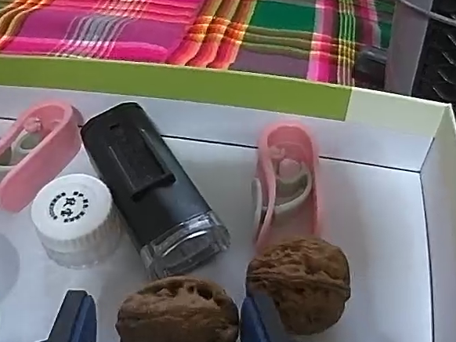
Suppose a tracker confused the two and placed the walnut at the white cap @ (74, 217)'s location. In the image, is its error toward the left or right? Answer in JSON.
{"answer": "left"}

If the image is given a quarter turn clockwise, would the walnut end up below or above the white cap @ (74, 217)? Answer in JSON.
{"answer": "below"}

